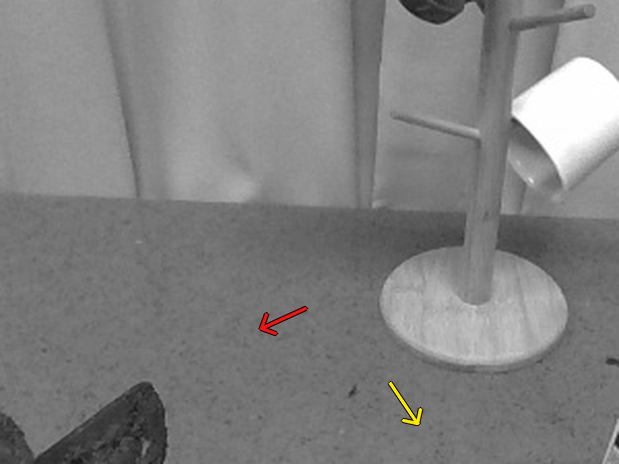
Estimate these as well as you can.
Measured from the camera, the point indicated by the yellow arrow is 19 inches away.
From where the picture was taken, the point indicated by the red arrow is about 22 inches away.
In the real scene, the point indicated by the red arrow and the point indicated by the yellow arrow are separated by 5 inches, point to point.
